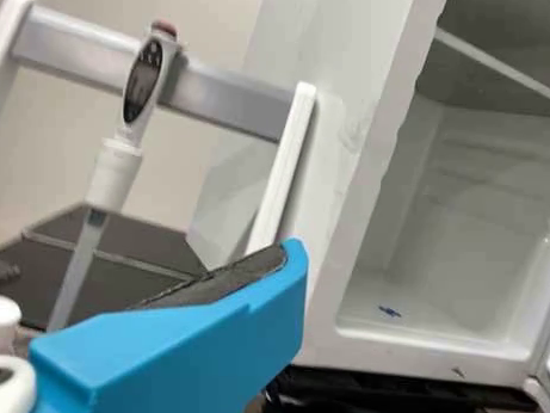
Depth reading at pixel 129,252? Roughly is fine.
782 millimetres
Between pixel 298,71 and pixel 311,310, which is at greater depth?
pixel 298,71
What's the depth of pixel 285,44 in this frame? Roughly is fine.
594 millimetres
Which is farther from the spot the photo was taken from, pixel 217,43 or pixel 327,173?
pixel 217,43
